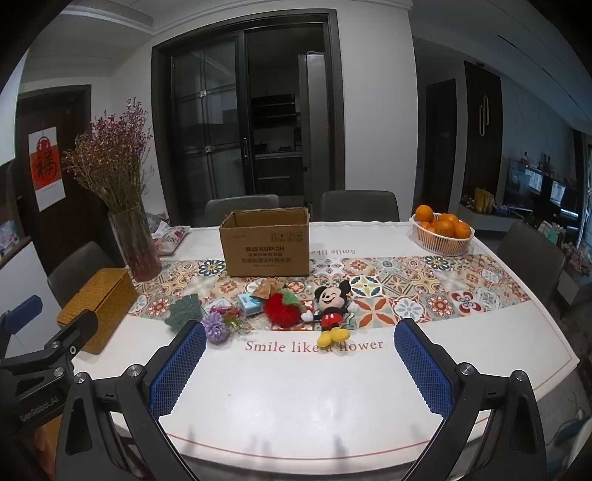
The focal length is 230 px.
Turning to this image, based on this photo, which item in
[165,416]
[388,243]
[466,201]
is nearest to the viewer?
[165,416]

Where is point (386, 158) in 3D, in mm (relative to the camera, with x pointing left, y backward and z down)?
(-656, -1525, -730)

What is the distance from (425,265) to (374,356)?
38.4 centimetres

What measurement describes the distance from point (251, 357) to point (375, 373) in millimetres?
233

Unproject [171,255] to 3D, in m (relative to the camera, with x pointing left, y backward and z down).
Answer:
(0.483, -0.770, 0.003)

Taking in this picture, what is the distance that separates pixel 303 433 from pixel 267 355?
0.171 meters

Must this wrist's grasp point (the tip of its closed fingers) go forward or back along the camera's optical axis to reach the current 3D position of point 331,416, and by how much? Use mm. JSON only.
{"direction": "forward", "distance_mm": 163}

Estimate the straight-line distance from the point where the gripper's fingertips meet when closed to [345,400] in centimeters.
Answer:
28.6

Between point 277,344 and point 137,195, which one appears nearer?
point 277,344

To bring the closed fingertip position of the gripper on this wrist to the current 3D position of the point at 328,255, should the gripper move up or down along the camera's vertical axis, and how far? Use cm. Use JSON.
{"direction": "up", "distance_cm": 3.6}

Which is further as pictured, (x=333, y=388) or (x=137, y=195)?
(x=137, y=195)

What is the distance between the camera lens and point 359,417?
285 millimetres

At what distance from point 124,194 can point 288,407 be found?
0.664 meters

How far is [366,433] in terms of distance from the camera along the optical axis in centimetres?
26.0

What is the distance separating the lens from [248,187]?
1.790m

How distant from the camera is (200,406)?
0.301 metres

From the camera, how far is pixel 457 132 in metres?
2.101

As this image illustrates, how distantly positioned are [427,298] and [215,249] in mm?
705

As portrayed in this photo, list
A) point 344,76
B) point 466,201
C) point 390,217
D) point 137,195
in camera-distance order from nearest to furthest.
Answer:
point 137,195 → point 390,217 → point 344,76 → point 466,201

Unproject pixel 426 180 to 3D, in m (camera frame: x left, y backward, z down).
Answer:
(-2.105, -3.214, -1.228)

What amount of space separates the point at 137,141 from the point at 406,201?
1.814m

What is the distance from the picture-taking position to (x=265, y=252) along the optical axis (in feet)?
1.926

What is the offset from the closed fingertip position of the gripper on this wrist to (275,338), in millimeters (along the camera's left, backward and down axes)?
(49, -313, 134)

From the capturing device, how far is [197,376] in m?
0.355

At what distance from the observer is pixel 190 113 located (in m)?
1.484

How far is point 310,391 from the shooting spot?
336 millimetres

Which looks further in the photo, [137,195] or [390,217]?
[390,217]
